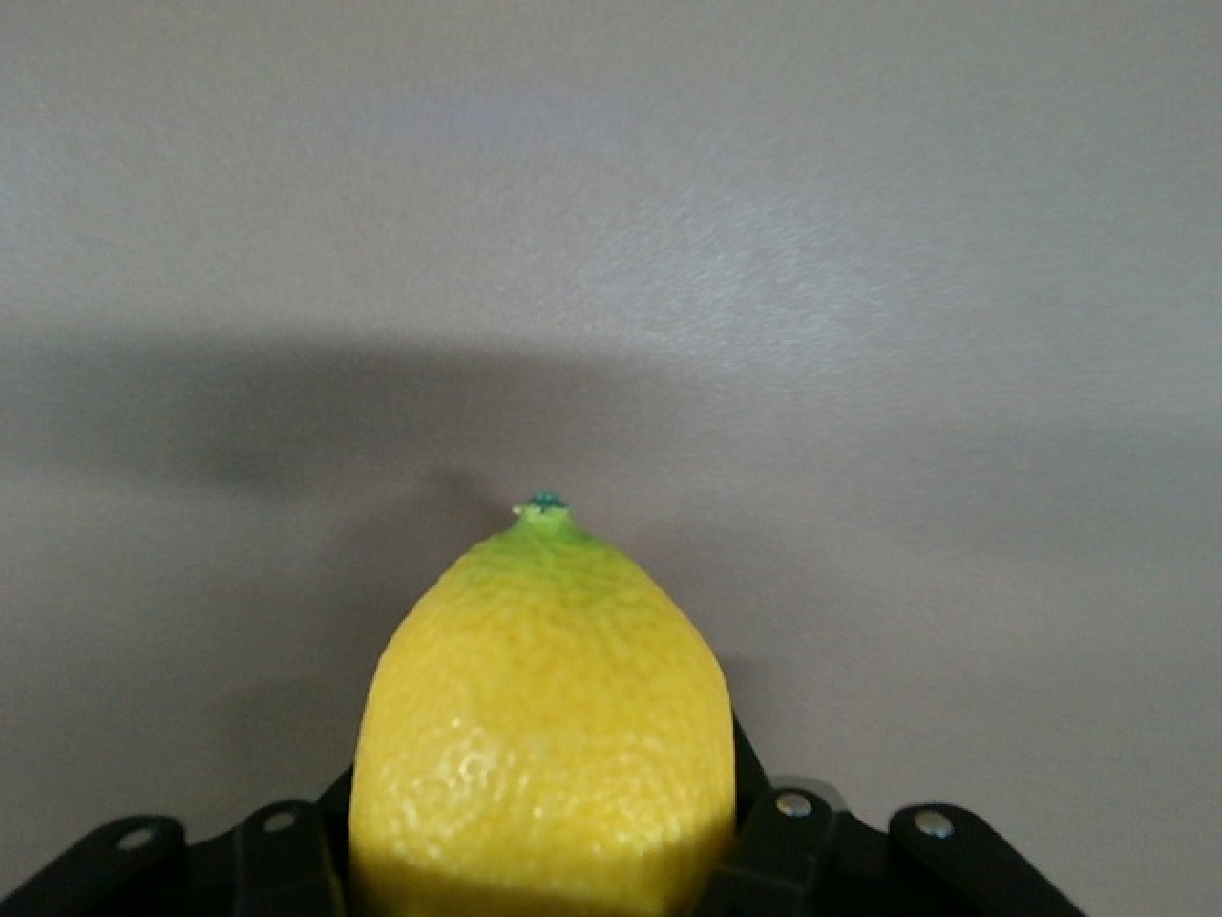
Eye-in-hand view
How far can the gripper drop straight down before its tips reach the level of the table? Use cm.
1.7 centimeters

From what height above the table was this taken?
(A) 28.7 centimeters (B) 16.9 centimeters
B

